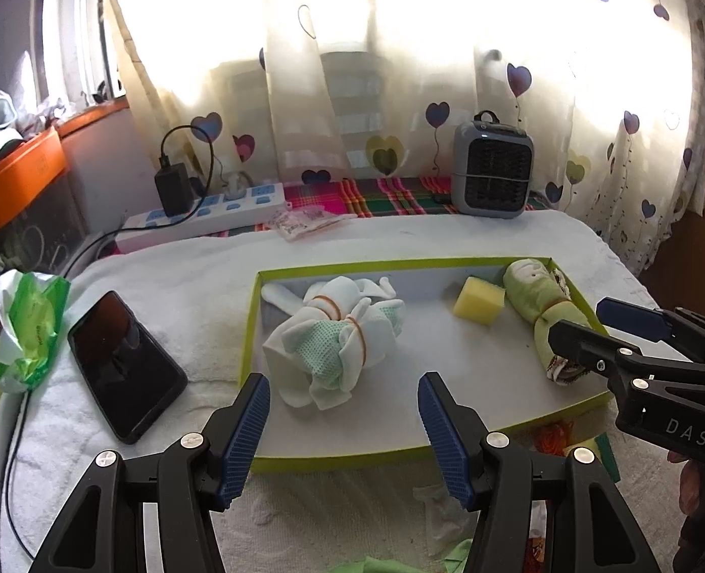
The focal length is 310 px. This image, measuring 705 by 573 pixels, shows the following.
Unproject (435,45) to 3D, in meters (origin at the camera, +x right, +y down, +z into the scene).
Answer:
(0.126, -0.358, 0.349)

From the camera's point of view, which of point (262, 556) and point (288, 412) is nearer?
point (262, 556)

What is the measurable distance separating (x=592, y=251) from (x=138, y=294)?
1.831 ft

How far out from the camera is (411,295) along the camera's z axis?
261mm

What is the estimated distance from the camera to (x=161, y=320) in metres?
0.240

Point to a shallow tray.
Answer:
(255, 354)

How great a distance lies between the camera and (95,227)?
0.426 m

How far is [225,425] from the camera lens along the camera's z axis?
7.9cm

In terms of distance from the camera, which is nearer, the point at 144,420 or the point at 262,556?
the point at 262,556

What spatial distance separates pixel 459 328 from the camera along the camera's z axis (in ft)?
0.781

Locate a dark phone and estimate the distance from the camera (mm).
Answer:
(124, 364), 194 mm

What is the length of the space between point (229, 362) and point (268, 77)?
0.355 metres

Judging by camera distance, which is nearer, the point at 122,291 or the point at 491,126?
the point at 122,291

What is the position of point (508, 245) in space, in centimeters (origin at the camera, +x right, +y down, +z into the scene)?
(18.9, -5.1, 34.2)

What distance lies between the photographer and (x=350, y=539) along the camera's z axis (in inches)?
5.10

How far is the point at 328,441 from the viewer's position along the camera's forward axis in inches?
6.73

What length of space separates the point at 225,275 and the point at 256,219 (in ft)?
0.401

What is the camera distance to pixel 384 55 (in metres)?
0.367

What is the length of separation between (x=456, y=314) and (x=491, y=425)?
98mm
